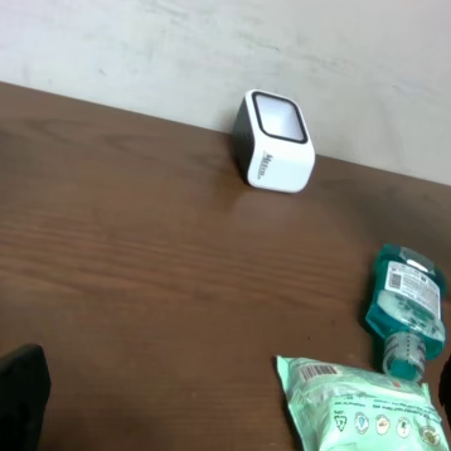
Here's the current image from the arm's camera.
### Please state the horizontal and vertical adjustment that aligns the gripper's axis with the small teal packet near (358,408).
Right 0.075 m and down 0.149 m.

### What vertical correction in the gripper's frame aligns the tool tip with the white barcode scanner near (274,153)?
Down 0.066 m.

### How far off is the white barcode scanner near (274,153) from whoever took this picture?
0.490 m.

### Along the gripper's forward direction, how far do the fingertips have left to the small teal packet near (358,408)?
0.113 m.

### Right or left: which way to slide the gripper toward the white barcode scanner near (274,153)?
Right.

